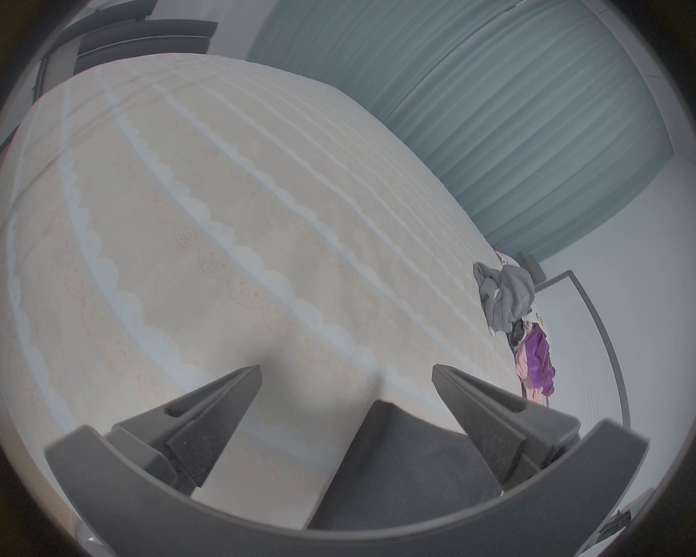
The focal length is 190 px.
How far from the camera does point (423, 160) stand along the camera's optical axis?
1.192 metres

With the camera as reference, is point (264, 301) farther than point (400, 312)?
No

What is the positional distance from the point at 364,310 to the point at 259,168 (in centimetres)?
17.7

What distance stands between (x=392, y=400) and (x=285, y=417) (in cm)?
8.8

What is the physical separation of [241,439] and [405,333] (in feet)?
0.530

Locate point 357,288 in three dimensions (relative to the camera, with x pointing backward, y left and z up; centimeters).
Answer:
(-17.1, -0.9, -0.9)

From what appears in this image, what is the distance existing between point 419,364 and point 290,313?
13.8cm

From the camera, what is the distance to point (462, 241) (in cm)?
52.1

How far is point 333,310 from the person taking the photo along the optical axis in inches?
5.73

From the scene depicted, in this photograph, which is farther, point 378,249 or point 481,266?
point 481,266

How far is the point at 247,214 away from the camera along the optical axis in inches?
5.41

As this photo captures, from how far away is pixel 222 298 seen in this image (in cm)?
10.1

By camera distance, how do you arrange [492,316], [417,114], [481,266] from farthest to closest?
1. [417,114]
2. [481,266]
3. [492,316]

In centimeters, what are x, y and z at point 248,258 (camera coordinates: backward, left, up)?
(-12.3, 7.0, 1.5)

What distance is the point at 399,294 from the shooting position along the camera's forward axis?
20.4 cm

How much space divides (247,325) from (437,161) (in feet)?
5.078

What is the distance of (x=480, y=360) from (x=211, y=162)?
0.448 metres

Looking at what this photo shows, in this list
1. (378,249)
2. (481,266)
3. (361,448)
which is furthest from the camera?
(481,266)

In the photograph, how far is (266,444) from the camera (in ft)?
0.254

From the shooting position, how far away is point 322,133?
0.298 m

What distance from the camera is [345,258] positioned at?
17.9 centimetres

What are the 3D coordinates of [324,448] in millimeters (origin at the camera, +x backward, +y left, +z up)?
(-92, 14, -106)

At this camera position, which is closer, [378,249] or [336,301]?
[336,301]
